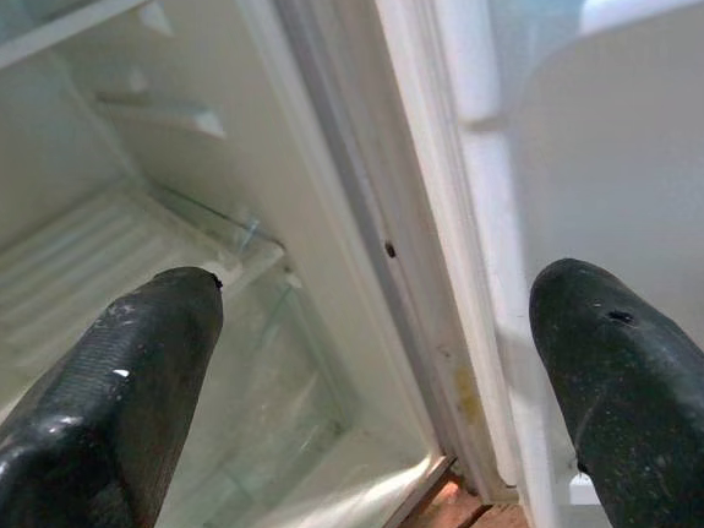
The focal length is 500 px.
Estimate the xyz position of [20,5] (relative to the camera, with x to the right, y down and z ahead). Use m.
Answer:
(-0.267, -0.208, 0.391)

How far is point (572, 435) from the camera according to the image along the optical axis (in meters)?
0.09

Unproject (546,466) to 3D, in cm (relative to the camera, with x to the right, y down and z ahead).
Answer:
(9.1, 9.5, 23.0)

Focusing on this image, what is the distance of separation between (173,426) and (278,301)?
1.079 ft

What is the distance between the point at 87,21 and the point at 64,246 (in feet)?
0.72

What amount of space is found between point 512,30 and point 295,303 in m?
0.32

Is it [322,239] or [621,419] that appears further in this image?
[322,239]

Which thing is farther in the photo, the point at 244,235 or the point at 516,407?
the point at 244,235

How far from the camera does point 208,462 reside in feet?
1.36

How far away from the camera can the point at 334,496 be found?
0.47m

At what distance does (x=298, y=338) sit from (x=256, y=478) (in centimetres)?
14.2

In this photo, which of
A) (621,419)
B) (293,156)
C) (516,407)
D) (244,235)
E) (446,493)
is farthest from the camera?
(446,493)

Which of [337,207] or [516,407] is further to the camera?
[337,207]

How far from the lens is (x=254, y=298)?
0.39 metres

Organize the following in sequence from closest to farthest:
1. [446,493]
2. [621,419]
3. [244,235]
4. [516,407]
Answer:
[621,419], [516,407], [244,235], [446,493]

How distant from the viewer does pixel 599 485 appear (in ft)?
0.25

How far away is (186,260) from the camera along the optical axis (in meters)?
0.35

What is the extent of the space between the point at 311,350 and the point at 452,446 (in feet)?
0.49

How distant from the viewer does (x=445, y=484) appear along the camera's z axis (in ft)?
1.58

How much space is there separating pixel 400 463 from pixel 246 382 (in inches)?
6.93

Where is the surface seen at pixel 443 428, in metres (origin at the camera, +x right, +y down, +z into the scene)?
(0.074, 0.134, 0.400)

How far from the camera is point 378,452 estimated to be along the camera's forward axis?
49.2 cm

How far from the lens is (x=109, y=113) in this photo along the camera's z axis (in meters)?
0.42
